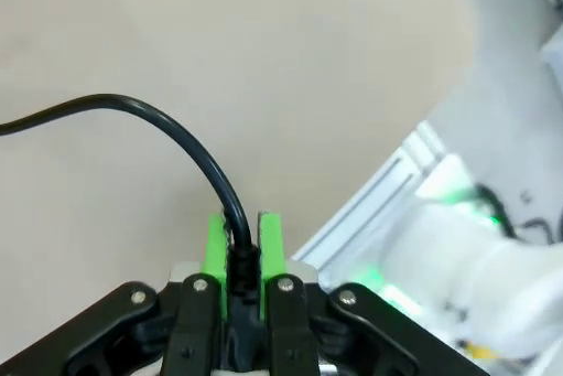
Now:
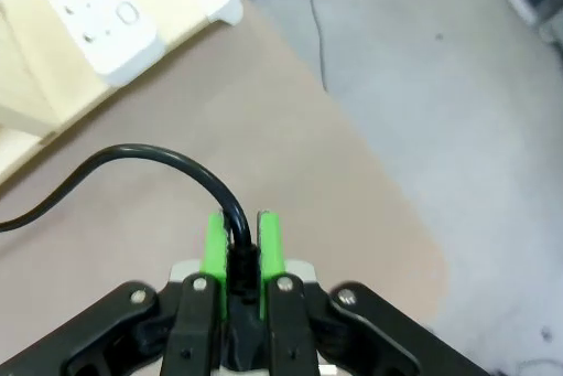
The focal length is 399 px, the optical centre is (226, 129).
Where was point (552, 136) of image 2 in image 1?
[505, 3]
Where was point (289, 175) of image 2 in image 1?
out of view
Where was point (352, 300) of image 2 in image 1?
on the gripper
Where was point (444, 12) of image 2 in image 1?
out of view
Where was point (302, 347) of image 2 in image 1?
on the gripper
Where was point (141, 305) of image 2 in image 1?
on the gripper
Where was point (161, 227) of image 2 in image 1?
out of view
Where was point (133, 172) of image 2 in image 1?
out of view
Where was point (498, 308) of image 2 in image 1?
[477, 171]
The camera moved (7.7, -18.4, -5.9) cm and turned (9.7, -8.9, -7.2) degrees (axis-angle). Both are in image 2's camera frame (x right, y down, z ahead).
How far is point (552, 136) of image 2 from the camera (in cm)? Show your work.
Match in image 1: (505, 3)
Lens distortion: too large to triangulate
Estimated depth: about 125.3 cm
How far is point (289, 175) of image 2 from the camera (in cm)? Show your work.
Match in image 1: out of view, so can't triangulate
Estimated depth: about 41.4 cm
